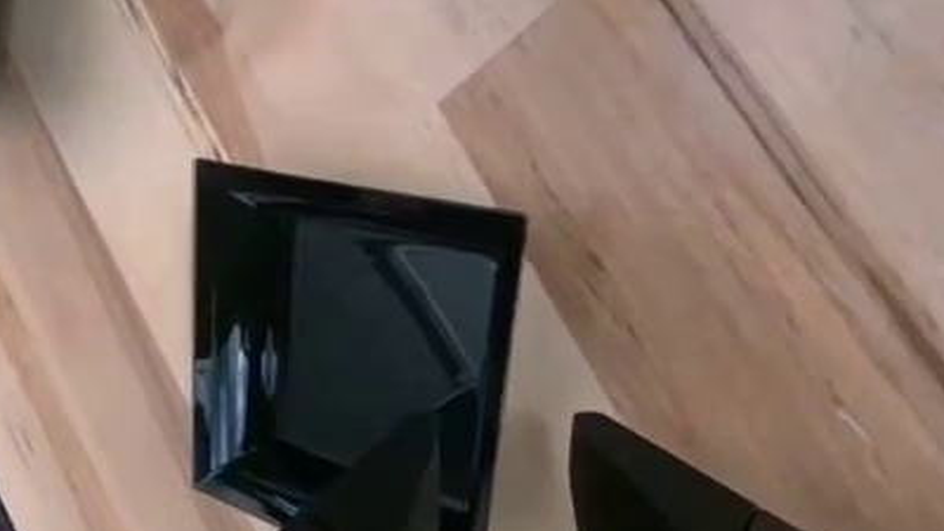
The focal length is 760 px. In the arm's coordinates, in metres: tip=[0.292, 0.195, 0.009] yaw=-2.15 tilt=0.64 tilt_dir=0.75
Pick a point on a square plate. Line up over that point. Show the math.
Square plate: at (345, 357)
Where the gripper would land: (547, 416)
Offset right in the picture ≈ -0.038 m
Offset up in the picture ≈ 0.005 m
Picture right, in the arm's axes = (cos(yaw), sin(yaw)) = (cos(-2.15), sin(-2.15)) = (-0.547, -0.837)
Picture up, in the arm's axes = (-sin(yaw), cos(yaw)) = (0.837, -0.547)
Move = offset right · picture right + offset up · picture up = -0.038 · (-0.547, -0.837) + 0.005 · (0.837, -0.547) = (0.025, 0.029) m
Target = tip + move = (0.292, 0.195) + (0.025, 0.029) = (0.317, 0.224) m
Distance to move = √(0.025² + 0.029²) = 0.038 m
Lined up before moving (within 0.02 m)? 0.038 ≥ 0.02, so no
